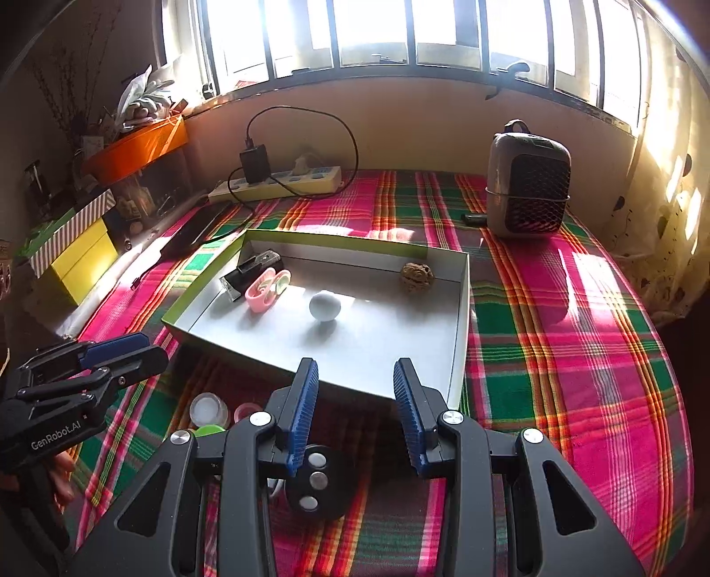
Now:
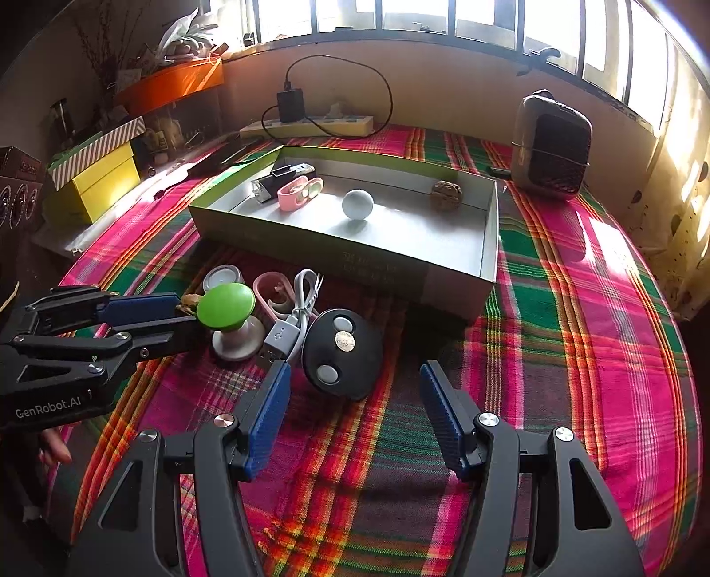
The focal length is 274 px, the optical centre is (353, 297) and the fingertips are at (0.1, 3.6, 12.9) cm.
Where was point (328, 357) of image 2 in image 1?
[307, 491]
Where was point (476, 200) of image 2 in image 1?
[448, 275]
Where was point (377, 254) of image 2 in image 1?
[344, 390]
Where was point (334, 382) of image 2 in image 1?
[315, 509]
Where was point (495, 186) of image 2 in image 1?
[467, 258]
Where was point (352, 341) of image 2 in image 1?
[325, 480]
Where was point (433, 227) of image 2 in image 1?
[404, 319]
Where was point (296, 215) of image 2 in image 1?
[266, 318]
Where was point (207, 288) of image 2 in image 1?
[193, 417]
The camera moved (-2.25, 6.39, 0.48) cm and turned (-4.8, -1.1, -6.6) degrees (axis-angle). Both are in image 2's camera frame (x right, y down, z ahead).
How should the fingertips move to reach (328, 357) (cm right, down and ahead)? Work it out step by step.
Same point in image 1: (307, 491)
Lens distortion: too large to triangulate
Depth by eye: about 12.4 cm
Right of the camera = (x - centre x) * depth / focal length = (328 - 353) * 12.4 / 274 = -1.1 cm
Down from the camera = (y - centre y) * depth / focal length = (357 - 297) * 12.4 / 274 = 2.7 cm
Offset = (right, down, depth) - fingertips = (-1.1, 2.7, 12.4) - (0.1, 3.6, 12.9) = (-1.2, -0.9, -0.5) cm
Between the fingers? yes
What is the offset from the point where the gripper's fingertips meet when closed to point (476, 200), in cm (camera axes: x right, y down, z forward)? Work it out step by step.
Same point in image 1: (448, 275)
Lens distortion: too large to triangulate
Depth by eye: about 23.6 cm
Right of the camera: about 12.1 cm
Down from the camera: about -9.5 cm
Offset = (right, down, depth) - fingertips = (12.1, -9.5, 23.6) - (0.1, 3.6, 12.9) = (12.0, -13.1, 10.7) cm
Between the fingers? no
